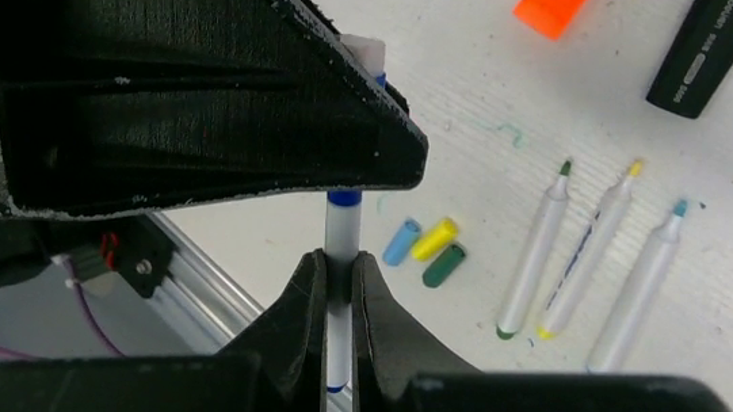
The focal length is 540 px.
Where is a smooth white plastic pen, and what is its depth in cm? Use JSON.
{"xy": [567, 296], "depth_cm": 28.6}
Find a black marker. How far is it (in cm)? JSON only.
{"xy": [729, 7], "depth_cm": 22.3}
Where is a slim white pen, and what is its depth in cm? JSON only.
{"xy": [554, 201], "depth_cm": 28.1}
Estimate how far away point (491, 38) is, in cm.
29.2
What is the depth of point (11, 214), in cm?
8.9
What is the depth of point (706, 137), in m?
0.25
